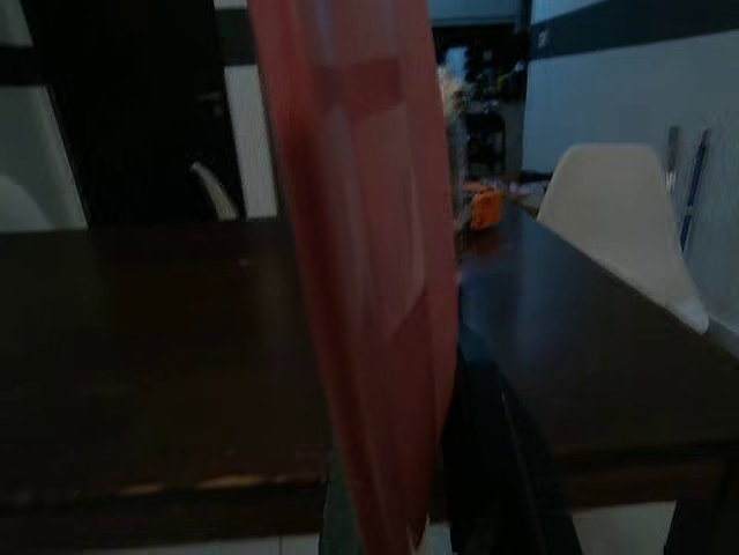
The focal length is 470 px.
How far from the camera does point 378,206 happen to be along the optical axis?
0.067 metres

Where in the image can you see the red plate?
(370, 265)

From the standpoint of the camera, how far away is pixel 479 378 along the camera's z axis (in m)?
0.080

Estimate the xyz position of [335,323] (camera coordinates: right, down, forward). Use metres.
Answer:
(-0.004, 0.007, 0.061)

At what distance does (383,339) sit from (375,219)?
1.7 centimetres

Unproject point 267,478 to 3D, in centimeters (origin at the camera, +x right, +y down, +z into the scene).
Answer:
(-6.5, 13.2, 29.8)

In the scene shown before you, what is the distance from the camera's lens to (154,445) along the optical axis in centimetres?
33.1

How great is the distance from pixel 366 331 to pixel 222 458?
29.7 cm

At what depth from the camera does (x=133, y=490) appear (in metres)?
0.297

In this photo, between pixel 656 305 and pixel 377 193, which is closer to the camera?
pixel 377 193

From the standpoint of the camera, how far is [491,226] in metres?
0.820

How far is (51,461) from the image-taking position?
0.320 m

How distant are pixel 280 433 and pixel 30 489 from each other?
0.520ft

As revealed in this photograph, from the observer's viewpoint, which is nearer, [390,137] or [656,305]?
[390,137]

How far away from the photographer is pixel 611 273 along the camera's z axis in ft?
1.934

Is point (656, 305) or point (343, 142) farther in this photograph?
point (656, 305)

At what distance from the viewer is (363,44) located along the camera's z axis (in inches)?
2.52

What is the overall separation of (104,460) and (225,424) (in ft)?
0.267
